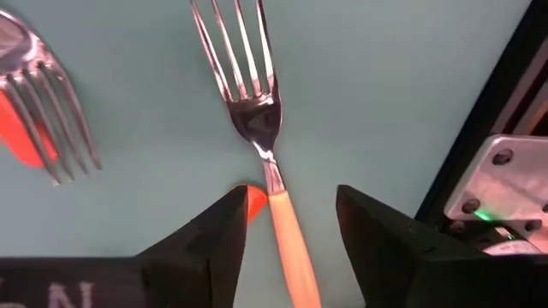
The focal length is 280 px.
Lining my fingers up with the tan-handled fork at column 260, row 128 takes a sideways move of 16mm to the left.
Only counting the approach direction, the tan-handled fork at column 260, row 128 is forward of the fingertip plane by 23mm.
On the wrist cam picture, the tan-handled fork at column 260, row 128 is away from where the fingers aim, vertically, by 22mm up.
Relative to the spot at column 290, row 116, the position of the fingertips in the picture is lower.
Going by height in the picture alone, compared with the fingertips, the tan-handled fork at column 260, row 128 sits higher.
